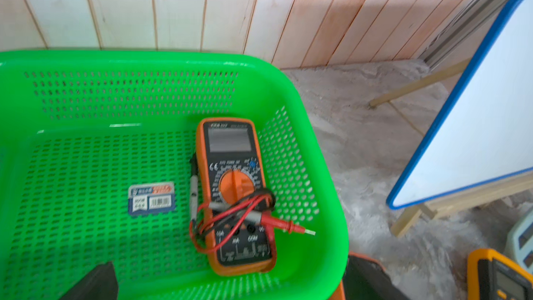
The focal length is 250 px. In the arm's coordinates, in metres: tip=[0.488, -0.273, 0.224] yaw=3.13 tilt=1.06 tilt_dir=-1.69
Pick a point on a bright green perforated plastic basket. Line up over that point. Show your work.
Bright green perforated plastic basket: pixel (29, 138)
Spot straight below the gripper: (198, 290)
Error right in the picture ≈ -0.216 m
Error up in the picture ≈ 0.150 m
Picture right, in the arm's axes = (cos(yaw), sin(yaw)) = (cos(3.13), sin(3.13)) = (-1.000, 0.012)
Picture up, in the arm's axes = (-sin(yaw), cos(yaw)) = (-0.012, -1.000)
Move = error right · picture right + error up · picture up = -0.216 · (-1.000, 0.012) + 0.150 · (-0.012, -1.000) = (0.214, -0.153) m
Target = tip + move = (0.488, -0.273) + (0.214, -0.153) = (0.702, -0.426) m
Length of the move = √(0.214² + (-0.153)²) = 0.263 m
Lined up before the move (within 0.02 m)? 0.263 ≥ 0.02, so no
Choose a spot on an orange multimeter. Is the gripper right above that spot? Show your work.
Orange multimeter: pixel (228, 153)
Spot straight below the gripper: (198, 290)
Error right in the picture ≈ 0.027 m
Error up in the picture ≈ 0.136 m
Picture right, in the arm's axes = (cos(yaw), sin(yaw)) = (cos(3.13), sin(3.13)) = (-1.000, 0.012)
Picture up, in the arm's axes = (-sin(yaw), cos(yaw)) = (-0.012, -1.000)
Move = error right · picture right + error up · picture up = 0.027 · (-1.000, 0.012) + 0.136 · (-0.012, -1.000) = (-0.029, -0.136) m
Target = tip + move = (0.488, -0.273) + (-0.029, -0.136) = (0.459, -0.409) m
Length of the move = √((-0.029)² + (-0.136)²) = 0.139 m
Lined up (within 0.02 m)? 0.139 ≥ 0.02, so no
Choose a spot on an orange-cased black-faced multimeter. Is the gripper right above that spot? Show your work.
Orange-cased black-faced multimeter: pixel (503, 288)
Spot straight below the gripper: (198, 290)
Error right in the picture ≈ 0.383 m
Error up in the picture ≈ 0.003 m
Picture right, in the arm's axes = (cos(yaw), sin(yaw)) = (cos(3.13), sin(3.13)) = (-1.000, 0.012)
Picture up, in the arm's axes = (-sin(yaw), cos(yaw)) = (-0.012, -1.000)
Move = error right · picture right + error up · picture up = 0.383 · (-1.000, 0.012) + 0.003 · (-0.012, -1.000) = (-0.383, 0.002) m
Target = tip + move = (0.488, -0.273) + (-0.383, 0.002) = (0.105, -0.271) m
Length of the move = √((-0.383)² + 0.002²) = 0.383 m
Lined up (within 0.02 m)? 0.383 ≥ 0.02, so no
